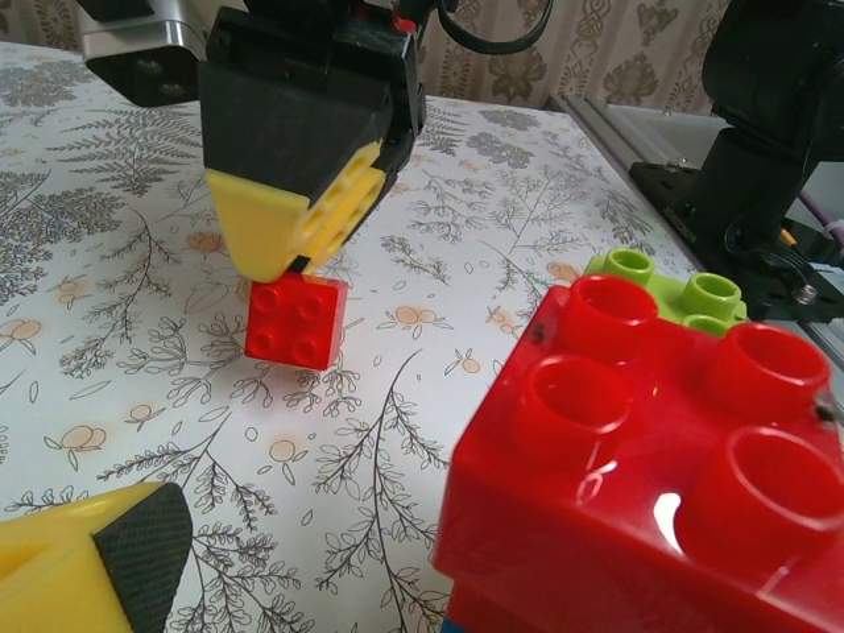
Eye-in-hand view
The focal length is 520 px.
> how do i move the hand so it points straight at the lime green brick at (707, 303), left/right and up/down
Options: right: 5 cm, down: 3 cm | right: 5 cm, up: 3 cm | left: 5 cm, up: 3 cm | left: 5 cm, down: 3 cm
right: 5 cm, up: 3 cm
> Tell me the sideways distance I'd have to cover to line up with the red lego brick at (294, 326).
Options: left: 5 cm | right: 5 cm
left: 5 cm
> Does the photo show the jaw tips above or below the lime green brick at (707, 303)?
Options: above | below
below
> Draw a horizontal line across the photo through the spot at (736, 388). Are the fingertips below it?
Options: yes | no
yes
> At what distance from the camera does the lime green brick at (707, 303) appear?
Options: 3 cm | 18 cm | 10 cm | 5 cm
10 cm
